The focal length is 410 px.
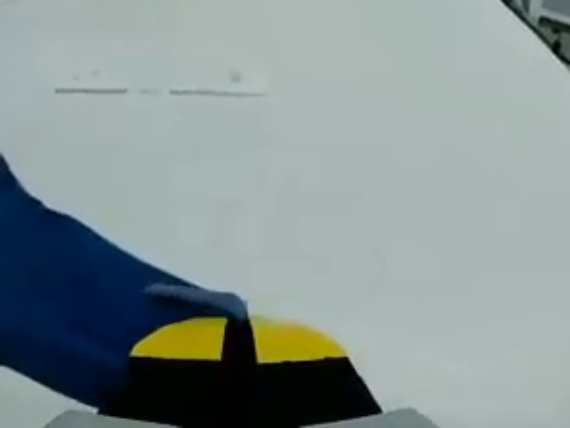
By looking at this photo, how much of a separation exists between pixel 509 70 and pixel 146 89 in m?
0.476

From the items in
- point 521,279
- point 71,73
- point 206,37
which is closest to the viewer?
point 521,279

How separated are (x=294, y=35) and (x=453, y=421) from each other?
52.1 cm

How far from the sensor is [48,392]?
201mm

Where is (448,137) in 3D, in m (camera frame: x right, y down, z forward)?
(0.160, -0.069, 0.369)

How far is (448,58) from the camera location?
48.6 cm

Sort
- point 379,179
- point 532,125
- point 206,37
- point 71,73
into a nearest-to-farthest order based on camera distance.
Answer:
point 379,179 → point 532,125 → point 71,73 → point 206,37

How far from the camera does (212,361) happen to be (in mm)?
88

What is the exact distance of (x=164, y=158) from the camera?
357mm

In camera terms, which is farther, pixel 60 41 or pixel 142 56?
pixel 60 41

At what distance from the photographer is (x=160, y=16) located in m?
0.637

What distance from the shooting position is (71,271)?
260 millimetres

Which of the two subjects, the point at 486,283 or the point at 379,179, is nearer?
the point at 486,283

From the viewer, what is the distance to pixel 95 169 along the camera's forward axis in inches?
13.68

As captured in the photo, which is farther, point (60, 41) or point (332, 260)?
point (60, 41)

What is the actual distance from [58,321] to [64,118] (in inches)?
10.92

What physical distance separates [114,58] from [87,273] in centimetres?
38.4

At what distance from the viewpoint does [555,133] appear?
1.203 ft

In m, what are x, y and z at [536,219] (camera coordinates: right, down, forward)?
(0.206, 0.014, 0.288)

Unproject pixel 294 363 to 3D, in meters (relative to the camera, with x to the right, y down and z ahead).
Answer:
(0.003, 0.035, 0.089)

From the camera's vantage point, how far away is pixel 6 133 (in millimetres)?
393

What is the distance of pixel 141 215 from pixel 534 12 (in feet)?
6.451

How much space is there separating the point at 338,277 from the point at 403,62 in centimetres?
33.5
